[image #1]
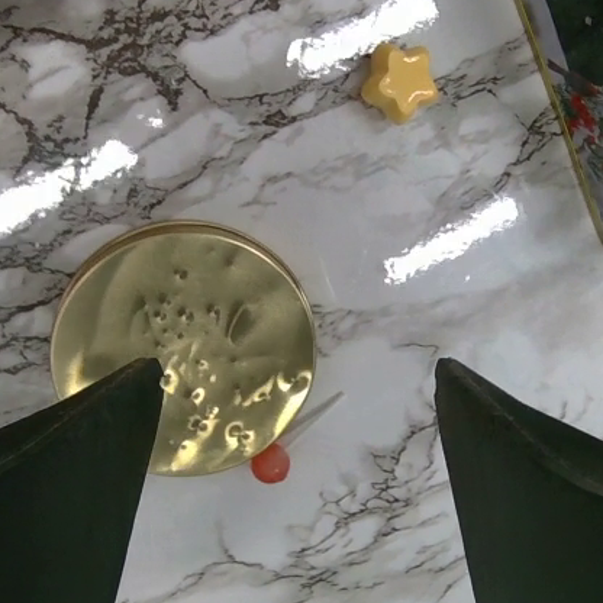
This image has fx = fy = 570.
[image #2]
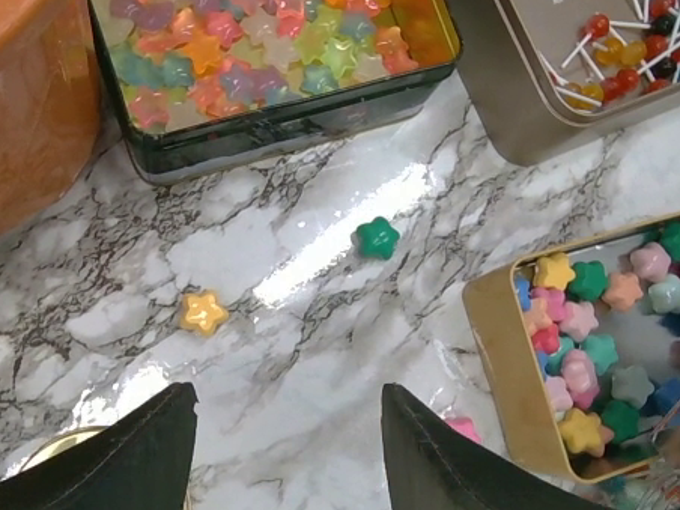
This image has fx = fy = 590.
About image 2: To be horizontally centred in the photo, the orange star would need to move right.
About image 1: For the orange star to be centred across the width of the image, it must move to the left.
